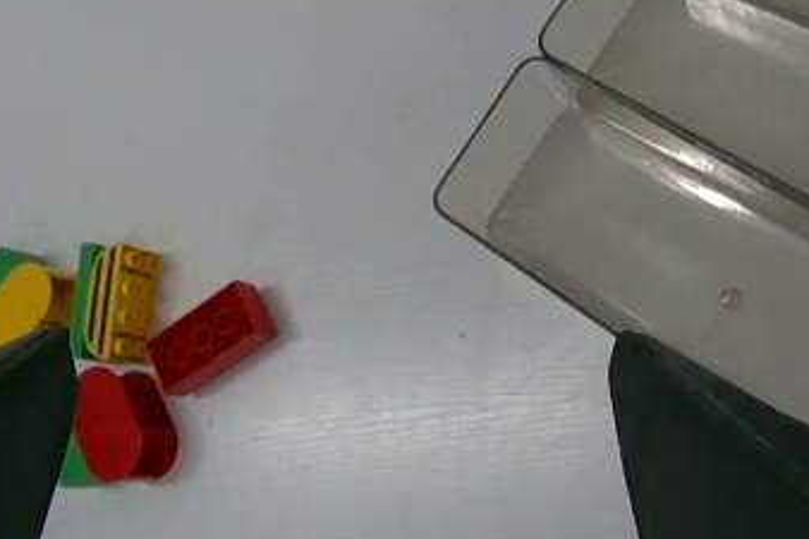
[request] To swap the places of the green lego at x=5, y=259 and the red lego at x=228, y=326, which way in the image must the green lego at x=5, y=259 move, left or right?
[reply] right
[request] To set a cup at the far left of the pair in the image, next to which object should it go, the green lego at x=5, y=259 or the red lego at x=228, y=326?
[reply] the green lego
